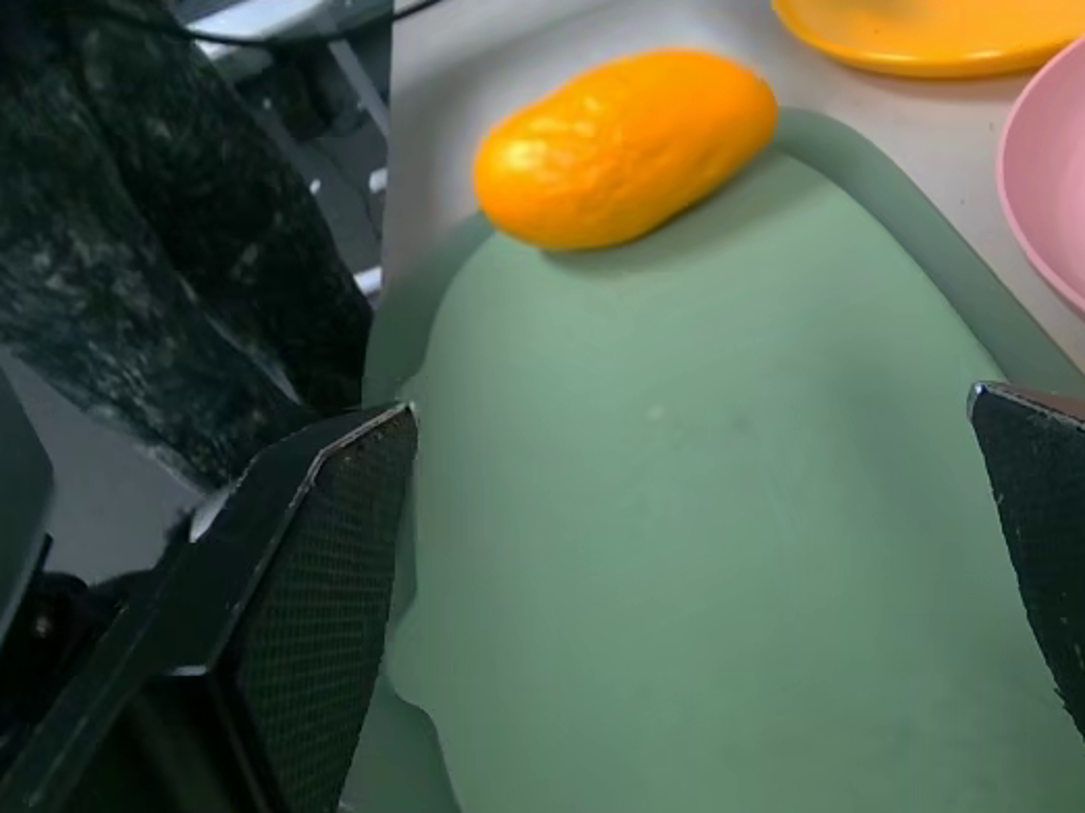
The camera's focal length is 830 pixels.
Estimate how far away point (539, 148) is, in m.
0.278
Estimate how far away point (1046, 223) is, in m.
0.238
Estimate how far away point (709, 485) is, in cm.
22.6
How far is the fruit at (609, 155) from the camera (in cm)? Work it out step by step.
Real span ≈ 10.3 cm
Edges: (494, 225), (751, 71)
Span in the image = √((751 − 494)² + (225 − 71)²) = 300 px
Distance = focal length × real span ÷ span in the image = 830 × 10.3 ÷ 300 = 28.5 cm
